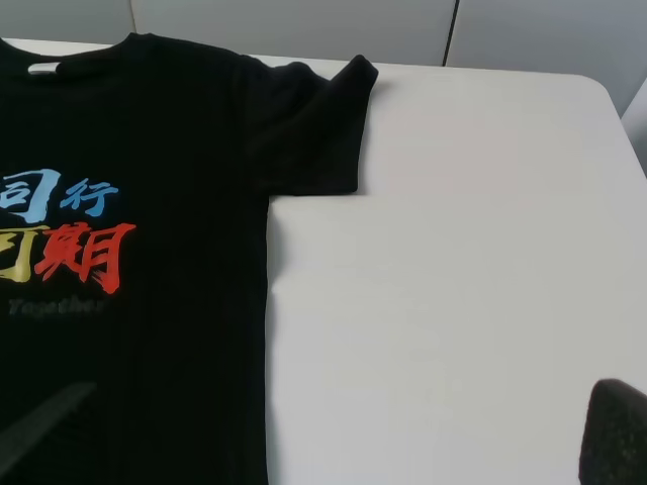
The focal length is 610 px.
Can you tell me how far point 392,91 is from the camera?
1.928ft

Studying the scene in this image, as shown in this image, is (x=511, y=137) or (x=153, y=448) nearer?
(x=153, y=448)

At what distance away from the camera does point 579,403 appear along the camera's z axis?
405 mm

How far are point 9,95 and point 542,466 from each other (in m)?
0.507

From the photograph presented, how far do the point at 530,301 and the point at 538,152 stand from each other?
166mm

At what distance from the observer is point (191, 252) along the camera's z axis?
17.76 inches

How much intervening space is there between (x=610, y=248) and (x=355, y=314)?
8.62 inches

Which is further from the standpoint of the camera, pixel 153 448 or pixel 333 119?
pixel 333 119

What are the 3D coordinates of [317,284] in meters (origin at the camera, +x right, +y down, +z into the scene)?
(-0.006, 0.030, 0.444)

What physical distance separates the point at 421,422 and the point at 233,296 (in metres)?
0.152

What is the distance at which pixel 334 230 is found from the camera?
0.475 metres

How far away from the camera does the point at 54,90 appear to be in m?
0.544

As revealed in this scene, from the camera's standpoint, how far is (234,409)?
1.246 feet

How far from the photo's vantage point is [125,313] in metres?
0.413

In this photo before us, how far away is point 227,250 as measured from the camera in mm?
456

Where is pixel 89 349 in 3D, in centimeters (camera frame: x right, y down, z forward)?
(-15.0, 6.7, 39.5)

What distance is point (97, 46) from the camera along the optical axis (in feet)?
1.976

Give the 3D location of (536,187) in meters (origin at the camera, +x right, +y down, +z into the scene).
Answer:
(0.179, -0.048, 0.527)

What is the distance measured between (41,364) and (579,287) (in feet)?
1.238

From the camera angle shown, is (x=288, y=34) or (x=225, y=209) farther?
(x=288, y=34)

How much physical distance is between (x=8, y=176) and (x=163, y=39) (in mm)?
206
